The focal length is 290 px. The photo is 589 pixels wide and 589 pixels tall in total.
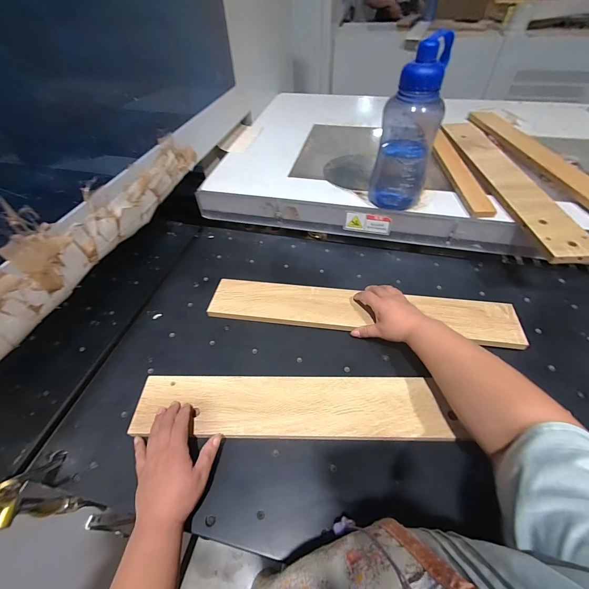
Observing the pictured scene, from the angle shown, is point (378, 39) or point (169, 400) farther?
point (378, 39)

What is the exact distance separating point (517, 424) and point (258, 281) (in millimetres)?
473

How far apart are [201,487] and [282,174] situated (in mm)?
646

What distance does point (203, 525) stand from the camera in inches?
14.39

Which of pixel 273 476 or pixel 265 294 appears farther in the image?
pixel 265 294

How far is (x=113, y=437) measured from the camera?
43.2cm

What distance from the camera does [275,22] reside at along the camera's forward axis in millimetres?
1035

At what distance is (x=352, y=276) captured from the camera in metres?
0.642

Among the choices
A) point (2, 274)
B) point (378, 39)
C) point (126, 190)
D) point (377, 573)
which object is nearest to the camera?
point (377, 573)

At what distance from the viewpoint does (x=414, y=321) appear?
44.9cm

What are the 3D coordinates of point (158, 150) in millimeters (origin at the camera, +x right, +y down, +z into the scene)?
(-251, -265, 543)

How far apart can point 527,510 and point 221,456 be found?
0.342m

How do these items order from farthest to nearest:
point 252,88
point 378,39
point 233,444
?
point 378,39 → point 252,88 → point 233,444

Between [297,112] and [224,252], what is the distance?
664 mm

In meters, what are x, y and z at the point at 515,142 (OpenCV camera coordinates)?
(0.559, -0.386, 0.747)

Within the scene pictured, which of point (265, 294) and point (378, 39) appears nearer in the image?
point (265, 294)

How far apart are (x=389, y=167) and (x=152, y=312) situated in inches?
21.46

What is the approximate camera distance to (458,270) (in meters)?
0.647

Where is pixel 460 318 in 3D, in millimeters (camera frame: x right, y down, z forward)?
(296, 42, 524)

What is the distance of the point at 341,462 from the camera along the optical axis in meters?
0.403

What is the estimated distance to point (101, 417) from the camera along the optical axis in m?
0.449

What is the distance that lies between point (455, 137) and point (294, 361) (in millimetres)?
740

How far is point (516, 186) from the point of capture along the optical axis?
0.622 meters
